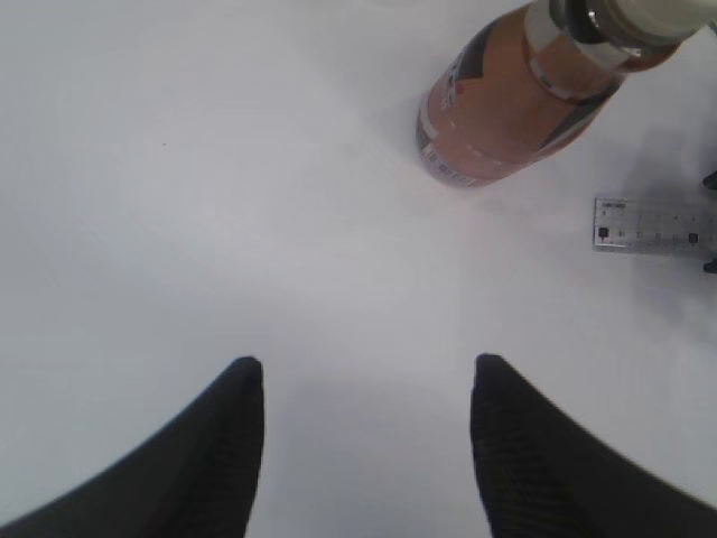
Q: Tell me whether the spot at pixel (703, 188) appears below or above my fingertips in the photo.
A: Above.
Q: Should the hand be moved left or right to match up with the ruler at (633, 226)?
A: Right.
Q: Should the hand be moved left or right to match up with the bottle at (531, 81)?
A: Right.
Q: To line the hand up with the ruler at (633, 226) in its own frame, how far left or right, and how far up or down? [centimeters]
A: Right: 14.2 cm, down: 2.1 cm.
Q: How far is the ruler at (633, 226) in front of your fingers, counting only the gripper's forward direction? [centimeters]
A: ~18.0 cm.
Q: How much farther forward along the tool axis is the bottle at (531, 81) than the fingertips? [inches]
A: ~3.4 in.
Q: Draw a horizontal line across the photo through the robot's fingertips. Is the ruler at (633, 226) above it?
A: Yes.
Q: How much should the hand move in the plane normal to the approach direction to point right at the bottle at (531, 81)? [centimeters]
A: Right: 5.3 cm, up: 6.0 cm.
